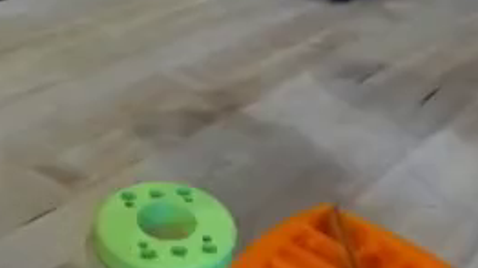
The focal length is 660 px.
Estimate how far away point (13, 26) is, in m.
0.675
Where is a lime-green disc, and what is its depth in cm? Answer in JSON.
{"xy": [166, 232], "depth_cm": 42.9}
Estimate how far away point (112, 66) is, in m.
0.626
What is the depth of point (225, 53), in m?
0.674
